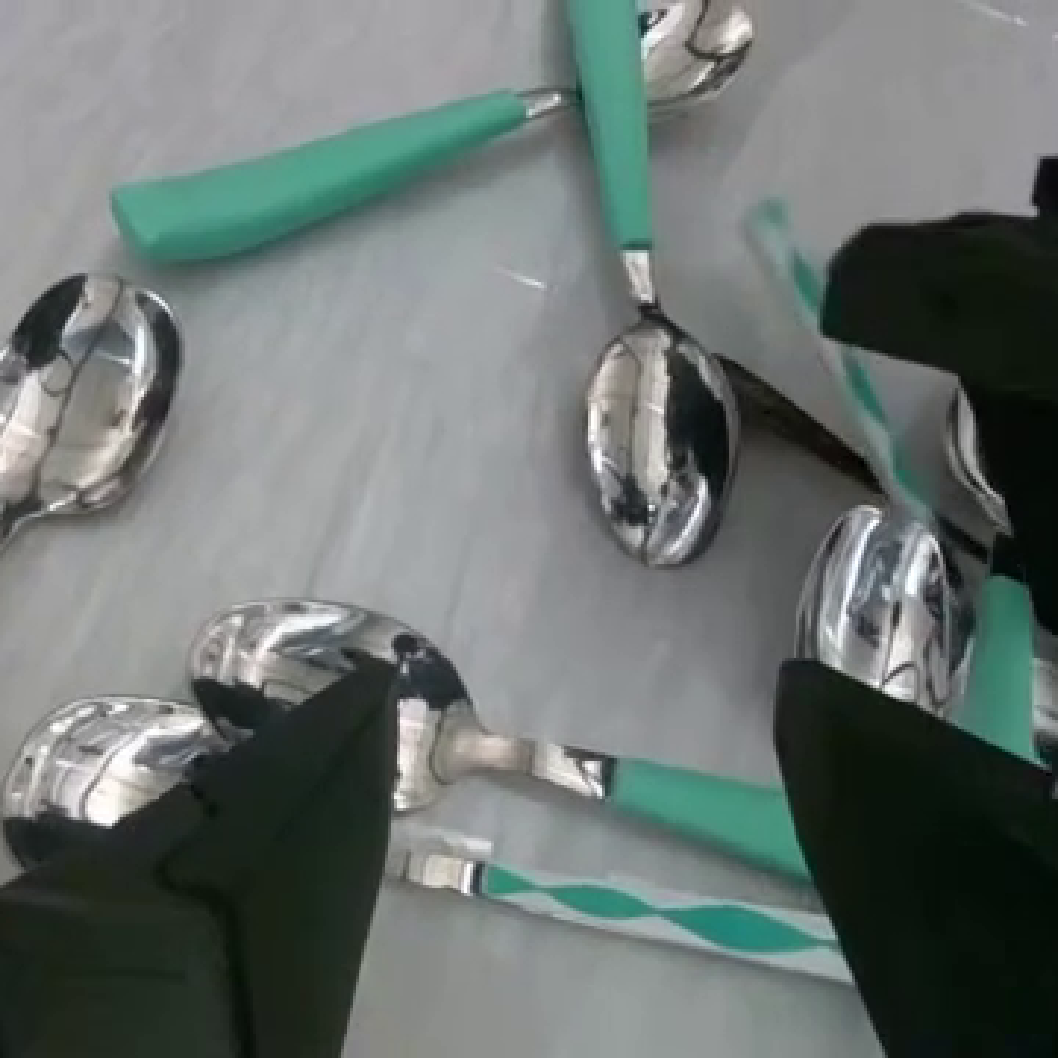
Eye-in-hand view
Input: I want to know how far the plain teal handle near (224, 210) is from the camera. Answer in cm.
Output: I'd estimate 21.3 cm.
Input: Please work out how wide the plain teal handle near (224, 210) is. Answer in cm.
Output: About 1.8 cm, judging by the image.
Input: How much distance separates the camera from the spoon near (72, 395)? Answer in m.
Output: Estimated at 0.184 m.
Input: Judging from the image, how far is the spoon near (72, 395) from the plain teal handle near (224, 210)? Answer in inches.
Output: 2.3 in
